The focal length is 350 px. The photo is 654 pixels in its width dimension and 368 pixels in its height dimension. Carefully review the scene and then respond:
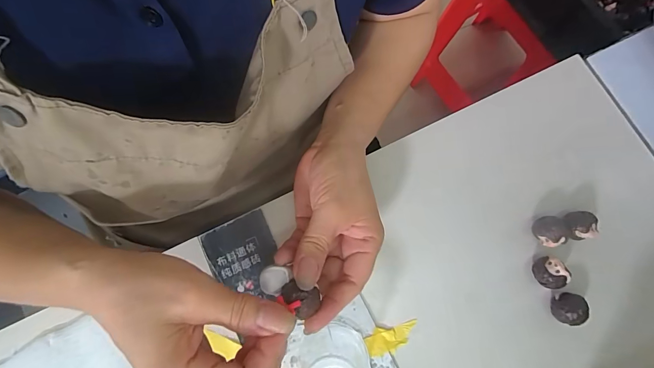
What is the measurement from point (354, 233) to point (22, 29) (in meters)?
0.213

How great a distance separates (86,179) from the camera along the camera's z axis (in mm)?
215

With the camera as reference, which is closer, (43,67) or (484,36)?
(43,67)

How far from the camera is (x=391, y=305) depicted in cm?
29.1

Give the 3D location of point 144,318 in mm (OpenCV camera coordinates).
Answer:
(-92, 68, 175)

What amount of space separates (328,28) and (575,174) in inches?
10.11

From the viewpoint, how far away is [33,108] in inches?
6.67

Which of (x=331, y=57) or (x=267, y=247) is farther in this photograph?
(x=267, y=247)

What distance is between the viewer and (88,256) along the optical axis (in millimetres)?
200

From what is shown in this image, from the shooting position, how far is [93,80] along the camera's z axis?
194 millimetres

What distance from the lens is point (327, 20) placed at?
0.766 ft

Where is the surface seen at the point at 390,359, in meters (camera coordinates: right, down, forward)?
(0.052, 0.141, 0.281)

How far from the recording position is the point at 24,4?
0.155 metres

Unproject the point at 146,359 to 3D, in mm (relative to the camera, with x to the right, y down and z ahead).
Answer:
(-88, 86, 171)

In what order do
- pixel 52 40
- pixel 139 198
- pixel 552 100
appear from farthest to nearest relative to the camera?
pixel 552 100 → pixel 139 198 → pixel 52 40

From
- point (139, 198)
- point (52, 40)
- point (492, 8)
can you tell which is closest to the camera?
point (52, 40)

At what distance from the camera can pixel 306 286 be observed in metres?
0.214

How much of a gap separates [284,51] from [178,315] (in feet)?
0.568

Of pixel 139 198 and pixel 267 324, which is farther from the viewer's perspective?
pixel 139 198

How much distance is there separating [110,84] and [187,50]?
0.049 meters

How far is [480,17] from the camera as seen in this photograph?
119.8 cm

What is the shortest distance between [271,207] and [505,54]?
1.082 metres

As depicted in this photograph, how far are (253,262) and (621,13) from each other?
2.515 feet
